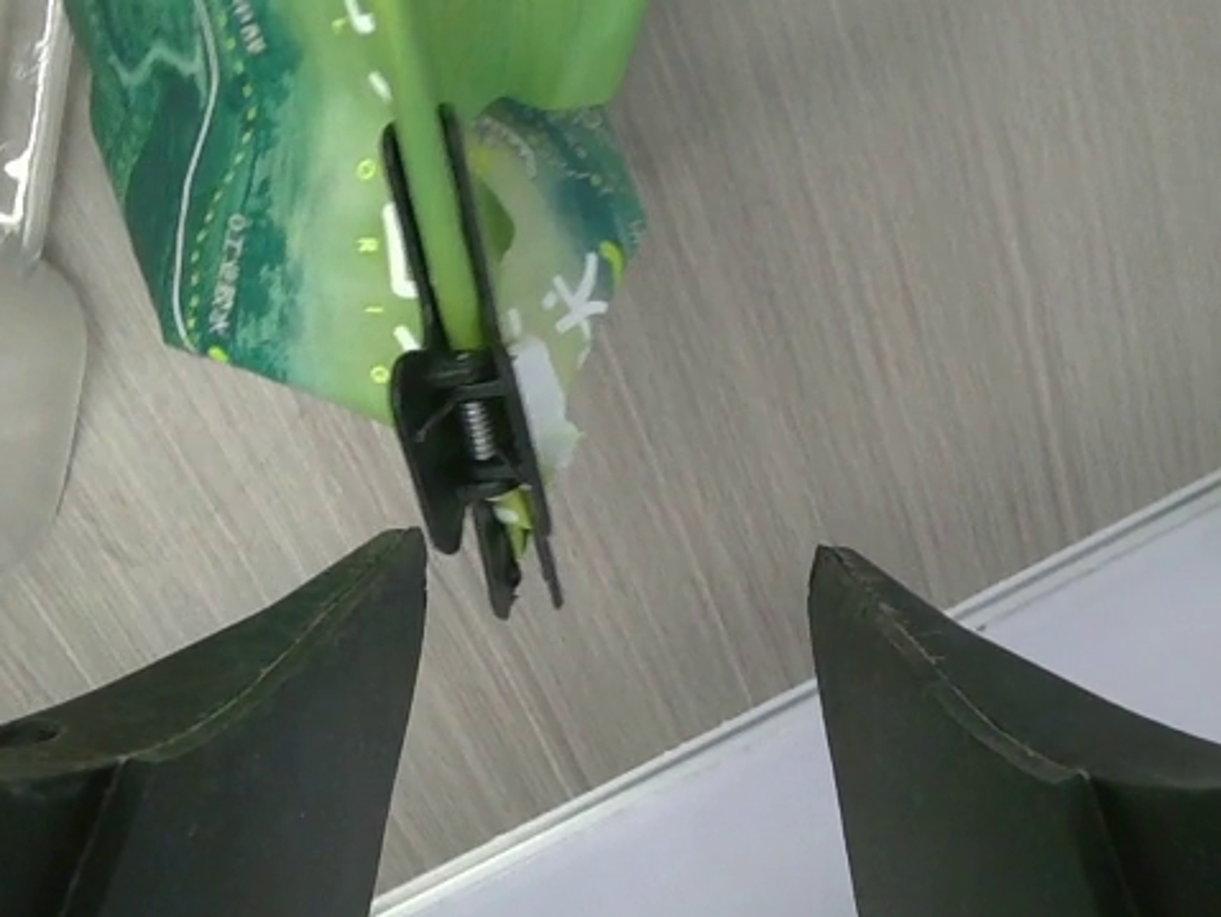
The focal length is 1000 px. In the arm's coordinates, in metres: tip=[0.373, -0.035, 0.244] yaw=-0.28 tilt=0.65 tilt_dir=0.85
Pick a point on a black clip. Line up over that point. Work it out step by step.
Black clip: at (455, 399)
Going straight down, the gripper lands at: (557, 490)
Offset right in the picture ≈ -0.018 m
Offset up in the picture ≈ 0.019 m
Picture right, in the arm's axes = (cos(yaw), sin(yaw)) = (cos(-0.28), sin(-0.28)) = (0.961, -0.276)
Picture up, in the arm's axes = (-sin(yaw), cos(yaw)) = (0.276, 0.961)
Move = offset right × picture right + offset up × picture up = -0.018 × (0.961, -0.276) + 0.019 × (0.276, 0.961) = (-0.012, 0.023) m
Goal = tip + move = (0.373, -0.035) + (-0.012, 0.023) = (0.361, -0.012) m
Length of the move = √((-0.012)² + 0.023²) = 0.026 m
Already lined up (within 0.02 m)? 0.026 ≥ 0.02, so no
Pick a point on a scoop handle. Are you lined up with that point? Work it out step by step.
Scoop handle: at (19, 37)
Going straight down, the gripper lands at: (557, 490)
Offset right in the picture ≈ -0.118 m
Offset up in the picture ≈ 0.091 m
Picture right, in the arm's axes = (cos(yaw), sin(yaw)) = (cos(-0.28), sin(-0.28)) = (0.961, -0.276)
Picture up, in the arm's axes = (-sin(yaw), cos(yaw)) = (0.276, 0.961)
Move = offset right × picture right + offset up × picture up = -0.118 × (0.961, -0.276) + 0.091 × (0.276, 0.961) = (-0.088, 0.120) m
Goal = tip + move = (0.373, -0.035) + (-0.088, 0.120) = (0.285, 0.085) m
Length of the move = √((-0.088)² + 0.120²) = 0.149 m
Lined up (within 0.02 m)? 0.149 ≥ 0.02, so no
